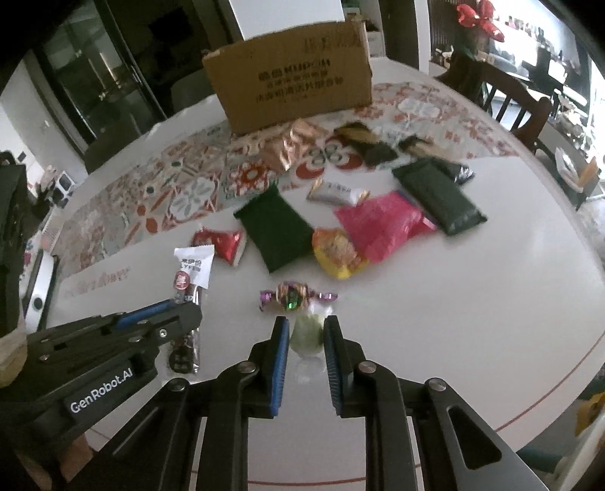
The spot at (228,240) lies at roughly 19.9 centimeters from the camera.
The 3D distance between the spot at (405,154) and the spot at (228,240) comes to 21.3 centimeters.
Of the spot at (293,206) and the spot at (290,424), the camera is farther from the spot at (293,206).
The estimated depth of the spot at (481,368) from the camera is 11.6 centimeters.
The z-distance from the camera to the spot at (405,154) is 23.2 centimeters.
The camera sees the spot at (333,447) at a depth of 11.5 centimeters.
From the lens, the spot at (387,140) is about 25.2 centimeters away.
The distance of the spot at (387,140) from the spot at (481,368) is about 26.5 centimeters.
